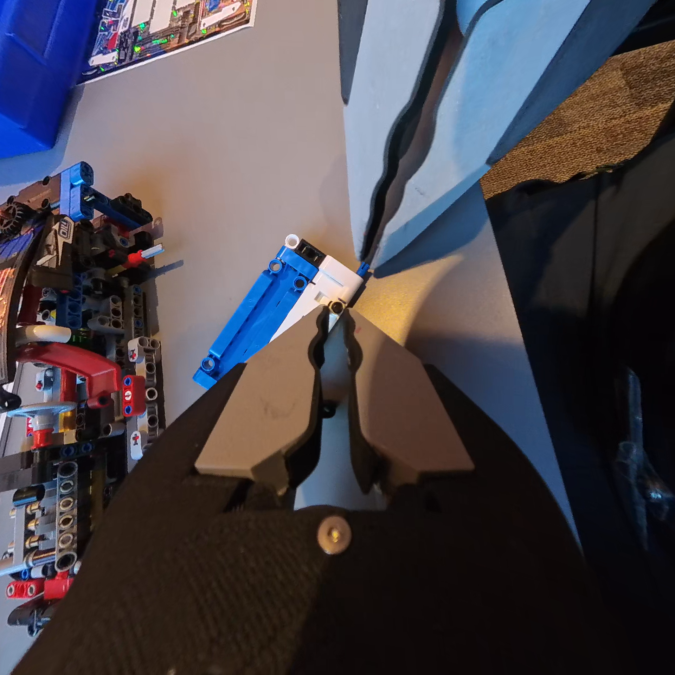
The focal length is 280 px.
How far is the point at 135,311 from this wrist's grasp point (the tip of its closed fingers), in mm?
140

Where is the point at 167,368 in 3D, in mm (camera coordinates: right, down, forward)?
(-109, 20, 183)

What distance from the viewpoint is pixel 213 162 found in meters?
0.203

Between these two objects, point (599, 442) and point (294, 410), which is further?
point (599, 442)

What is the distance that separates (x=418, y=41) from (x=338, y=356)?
0.412ft

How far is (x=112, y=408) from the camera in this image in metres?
0.169

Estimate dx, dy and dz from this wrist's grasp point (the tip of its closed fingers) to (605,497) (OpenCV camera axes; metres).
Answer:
(0.172, 0.117, 0.028)

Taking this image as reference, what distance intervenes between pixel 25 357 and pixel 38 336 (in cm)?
1.3

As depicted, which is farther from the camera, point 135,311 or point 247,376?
point 135,311

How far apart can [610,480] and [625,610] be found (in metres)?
0.075

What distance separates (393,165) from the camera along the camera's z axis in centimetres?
11.9

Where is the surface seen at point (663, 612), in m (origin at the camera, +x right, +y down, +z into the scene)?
(0.188, 0.159, 0.164)

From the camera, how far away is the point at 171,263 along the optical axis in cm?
19.8

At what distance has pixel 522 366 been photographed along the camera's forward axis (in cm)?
12.8

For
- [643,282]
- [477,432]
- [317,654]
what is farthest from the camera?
[643,282]

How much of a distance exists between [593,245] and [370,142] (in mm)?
190

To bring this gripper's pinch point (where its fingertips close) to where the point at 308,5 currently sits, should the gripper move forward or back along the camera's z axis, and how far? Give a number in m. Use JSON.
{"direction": "forward", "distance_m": 0.051}

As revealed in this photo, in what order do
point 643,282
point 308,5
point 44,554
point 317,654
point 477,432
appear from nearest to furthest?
point 317,654
point 477,432
point 44,554
point 643,282
point 308,5

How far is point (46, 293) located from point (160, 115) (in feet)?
0.579

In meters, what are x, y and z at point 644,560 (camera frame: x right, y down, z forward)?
(0.183, 0.133, 0.169)

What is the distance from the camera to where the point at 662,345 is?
0.477ft

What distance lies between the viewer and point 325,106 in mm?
184

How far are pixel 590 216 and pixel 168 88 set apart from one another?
1.125ft

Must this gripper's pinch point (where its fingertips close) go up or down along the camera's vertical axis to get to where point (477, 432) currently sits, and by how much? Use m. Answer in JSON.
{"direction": "down", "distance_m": 0.039}

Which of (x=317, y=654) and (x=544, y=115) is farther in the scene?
(x=544, y=115)

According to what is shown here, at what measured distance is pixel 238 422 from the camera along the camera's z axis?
0.075 metres

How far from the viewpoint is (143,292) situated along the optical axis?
0.199 metres
